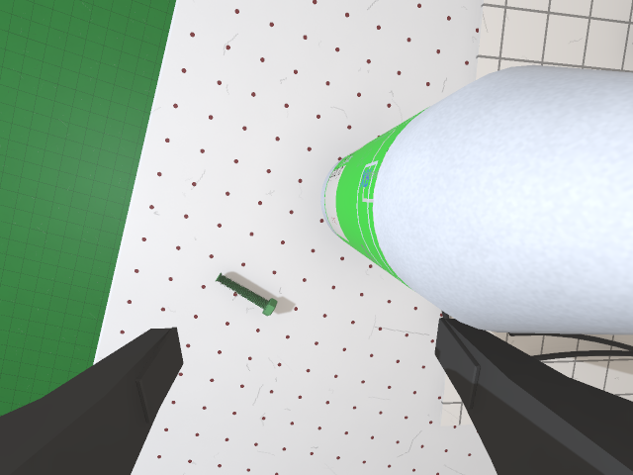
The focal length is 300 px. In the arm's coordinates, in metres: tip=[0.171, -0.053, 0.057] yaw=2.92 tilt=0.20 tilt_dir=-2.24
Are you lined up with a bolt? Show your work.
Bolt: pixel (248, 295)
Going straight down, the gripper lands at: (294, 265)
Error right in the picture: about -0.026 m
Error up in the picture: about -0.015 m
Picture right, in the arm's axes = (cos(yaw), sin(yaw)) = (cos(2.92), sin(2.92)) = (-0.976, 0.220)
Picture up, in the arm's axes = (-sin(yaw), cos(yaw)) = (-0.220, -0.976)
Move = error right * picture right + error up * picture up = -0.026 * (-0.976, 0.220) + (-0.015) * (-0.220, -0.976) = (0.029, 0.009) m
Target = tip + move = (0.171, -0.053) + (0.029, 0.009) = (0.200, -0.044) m
Distance to move = sqrt(0.029^2 + 0.009^2) = 0.030 m
Lined up (within 0.02 m)? 0.030 >= 0.02, so no
